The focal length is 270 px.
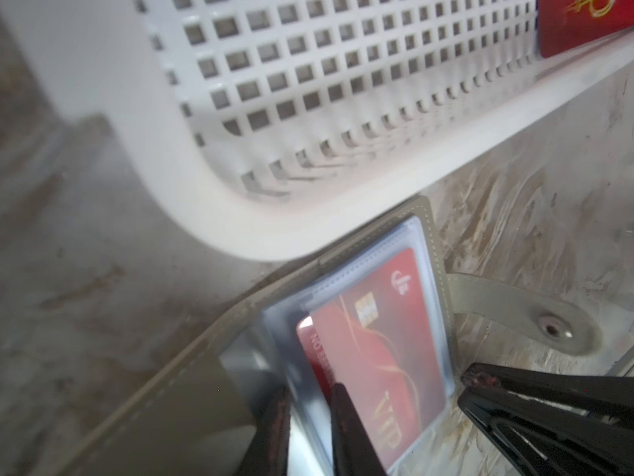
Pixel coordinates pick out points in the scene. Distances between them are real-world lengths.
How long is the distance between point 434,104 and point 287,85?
69mm

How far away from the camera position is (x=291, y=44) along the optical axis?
0.081 meters

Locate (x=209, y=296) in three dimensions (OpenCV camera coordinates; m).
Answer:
(-0.032, 0.016, 0.078)

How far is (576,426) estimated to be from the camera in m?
0.097

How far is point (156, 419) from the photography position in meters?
0.073

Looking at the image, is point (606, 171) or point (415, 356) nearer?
point (415, 356)

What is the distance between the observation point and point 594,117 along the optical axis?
20.3 cm

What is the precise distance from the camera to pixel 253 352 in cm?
8.3

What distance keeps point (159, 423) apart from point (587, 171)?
0.300m

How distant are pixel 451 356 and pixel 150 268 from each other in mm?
134

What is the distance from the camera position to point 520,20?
0.458 ft

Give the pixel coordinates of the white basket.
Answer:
(222, 230)

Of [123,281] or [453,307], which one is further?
[453,307]

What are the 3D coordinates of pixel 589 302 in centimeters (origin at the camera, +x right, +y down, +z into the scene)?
(25.1, 5.6, 25.1)

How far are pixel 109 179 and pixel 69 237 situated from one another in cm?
1.5

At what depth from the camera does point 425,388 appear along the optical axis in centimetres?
11.9

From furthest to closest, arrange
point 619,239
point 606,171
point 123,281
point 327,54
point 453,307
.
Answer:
point 619,239
point 606,171
point 453,307
point 327,54
point 123,281

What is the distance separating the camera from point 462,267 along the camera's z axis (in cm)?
14.3
